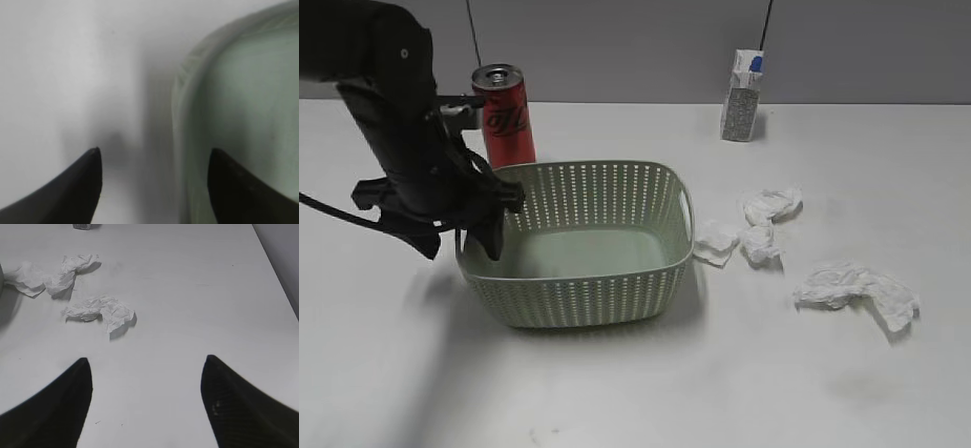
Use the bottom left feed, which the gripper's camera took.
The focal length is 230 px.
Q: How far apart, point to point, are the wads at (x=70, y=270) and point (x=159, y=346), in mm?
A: 238 mm.
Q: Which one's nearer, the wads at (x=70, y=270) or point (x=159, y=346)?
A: Point (x=159, y=346).
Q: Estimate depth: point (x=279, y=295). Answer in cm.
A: 42.9 cm.
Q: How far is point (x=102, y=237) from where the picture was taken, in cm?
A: 53.8 cm.
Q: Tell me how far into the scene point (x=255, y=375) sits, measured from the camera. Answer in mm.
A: 333 mm.
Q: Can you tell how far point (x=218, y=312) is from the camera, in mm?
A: 404 mm.
